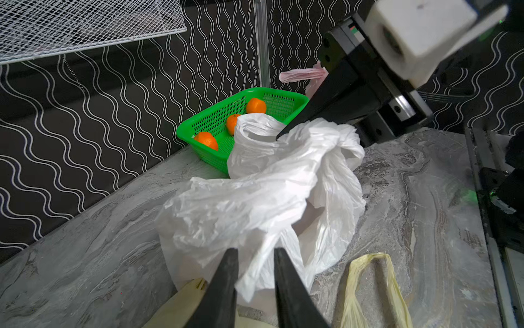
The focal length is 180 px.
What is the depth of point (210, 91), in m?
0.691
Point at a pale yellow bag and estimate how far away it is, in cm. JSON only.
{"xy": [401, 312], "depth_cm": 24.8}
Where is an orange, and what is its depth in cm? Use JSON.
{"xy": [206, 137], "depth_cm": 51.2}
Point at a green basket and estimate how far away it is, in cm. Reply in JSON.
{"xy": [284, 103], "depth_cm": 65.3}
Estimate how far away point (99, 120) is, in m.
0.449
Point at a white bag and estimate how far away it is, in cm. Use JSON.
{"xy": [241, 212], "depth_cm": 11.0}
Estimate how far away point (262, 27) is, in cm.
78.9
